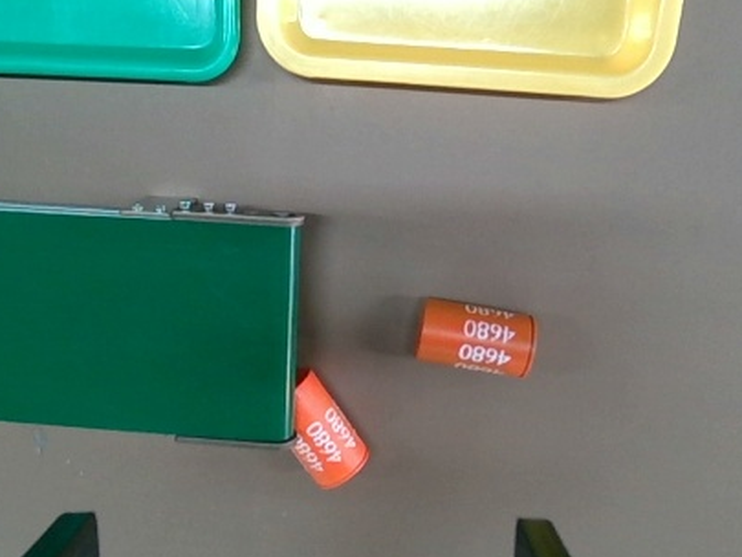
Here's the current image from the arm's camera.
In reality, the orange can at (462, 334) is 4.4 cm wide.
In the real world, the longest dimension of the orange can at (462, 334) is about 8.3 cm.
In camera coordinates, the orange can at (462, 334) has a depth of 49.6 cm.
